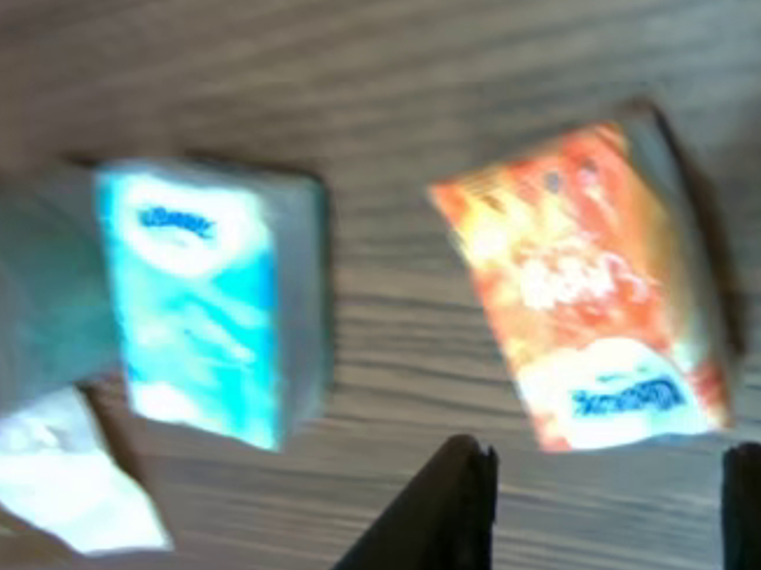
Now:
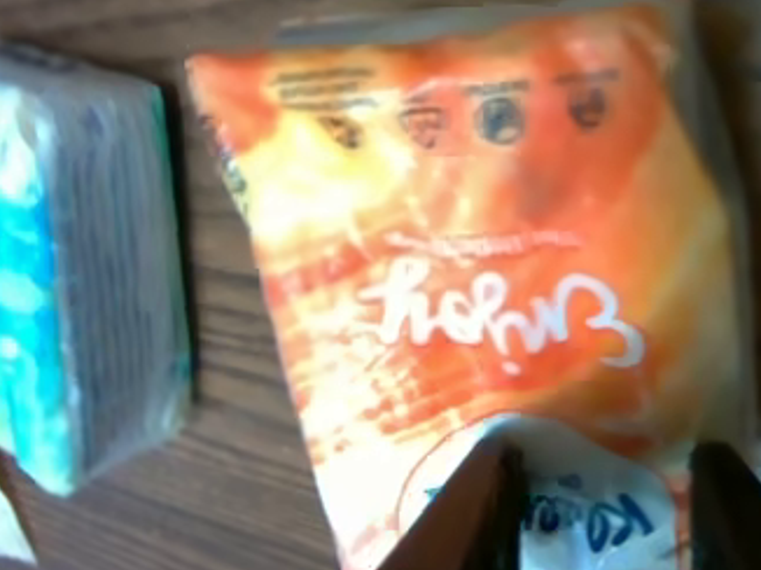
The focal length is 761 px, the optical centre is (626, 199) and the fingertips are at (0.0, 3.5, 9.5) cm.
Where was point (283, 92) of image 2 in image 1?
[466, 189]
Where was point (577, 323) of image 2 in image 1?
[613, 279]
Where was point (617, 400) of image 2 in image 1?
[642, 319]
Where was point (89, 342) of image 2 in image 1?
[287, 346]
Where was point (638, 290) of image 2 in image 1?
[634, 256]
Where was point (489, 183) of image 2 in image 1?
[556, 214]
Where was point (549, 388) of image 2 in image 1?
[610, 318]
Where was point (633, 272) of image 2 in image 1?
[630, 247]
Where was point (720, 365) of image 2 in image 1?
[686, 292]
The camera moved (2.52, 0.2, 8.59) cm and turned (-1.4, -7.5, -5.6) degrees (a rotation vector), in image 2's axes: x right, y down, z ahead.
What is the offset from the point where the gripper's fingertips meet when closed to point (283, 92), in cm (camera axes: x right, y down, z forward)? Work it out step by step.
In image 1: (466, 189)
Lens distortion: small
Corrected for the turn = (466, 189) rotated by (1.4, 7.5, 5.6) degrees = (570, 160)
Disparity in x = 570 - 283 = 287 px
Pixels from centre = 570 - 626 = -56 px
Depth = (focal length * move right - pixels from centre * move ahead) / disparity = (761 * 2.52 - (-56) * 8.59) / 287 = (1917.72 - (-481.04)) / 287 = 2398.76 / 287 = 8.4 cm
Right of the camera = (x - centre x) * depth / focal length = (283 - 626) * 8.4 / 761 = -3.8 cm
Down from the camera = (y - centre y) * depth / focal length = (92 - 199) * 8.4 / 761 = -1.2 cm
Offset = (right, down, depth) - fingertips = (-3.8, -1.2, 8.4) - (0.0, 3.5, 9.5) = (-3.8, -4.7, -1.1) cm
Between the fingers? no
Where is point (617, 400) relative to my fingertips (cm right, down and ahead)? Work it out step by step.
In image 1: (642, 319)
Lens distortion: small
Corrected for the turn = (642, 319) rotated by (1.4, 7.5, 5.6) degrees = (731, 307)
Disparity in x = 731 - 617 = 114 px
Pixels from centre = 731 - 626 = 105 px
Depth = (focal length * move right - pixels from centre * move ahead) / disparity = (761 * 2.52 - 105 * 8.59) / 114 = (1917.72 - 901.95) / 114 = 1015.77 / 114 = 8.9 cm
Right of the camera = (x - centre x) * depth / focal length = (617 - 626) * 8.9 / 761 = -0.1 cm
Down from the camera = (y - centre y) * depth / focal length = (400 - 199) * 8.9 / 761 = 2.4 cm
Offset = (right, down, depth) - fingertips = (-0.1, 2.4, 8.9) - (0.0, 3.5, 9.5) = (-0.1, -1.1, -0.6) cm
Between the fingers? maybe
